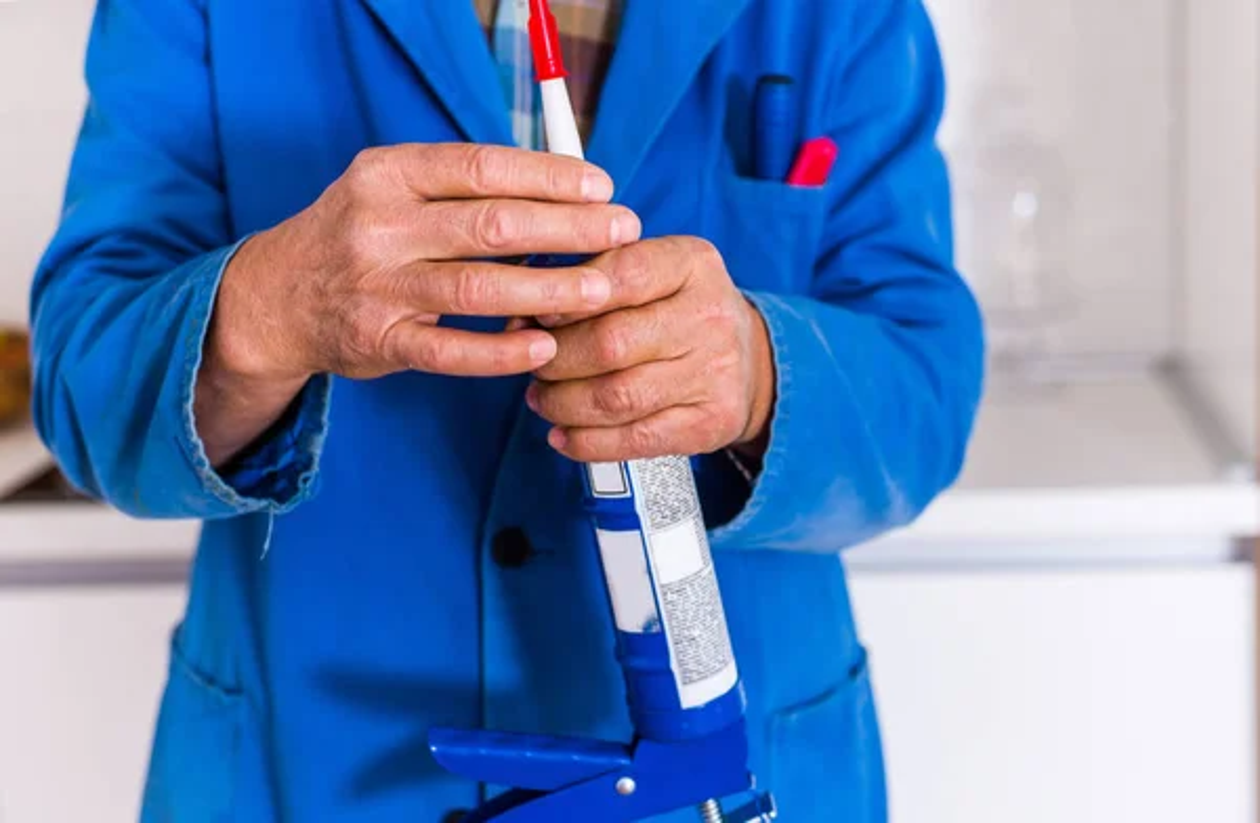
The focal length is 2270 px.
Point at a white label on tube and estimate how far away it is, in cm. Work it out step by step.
Location: (685, 580)
Endpoints: (658, 460), (710, 700)
Size in the image = √((710 − 658)² + (700 − 460)²) = 246 px
Real size ≈ 10.0 cm
Depth = focal length × real size / size in the image = 2270 × 10.0 / 246 = 92.3 cm
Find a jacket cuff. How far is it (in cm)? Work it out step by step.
Location: (274, 450)
Endpoints: (196, 276), (282, 513)
Size in the image = √((282 − 196)² + (513 − 276)²) = 252 px
Real size ≈ 11.0 cm
Depth = focal length × real size / size in the image = 2270 × 11.0 / 252 = 99.1 cm
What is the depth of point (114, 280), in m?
1.04
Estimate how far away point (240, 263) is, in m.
0.93
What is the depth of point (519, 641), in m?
1.05
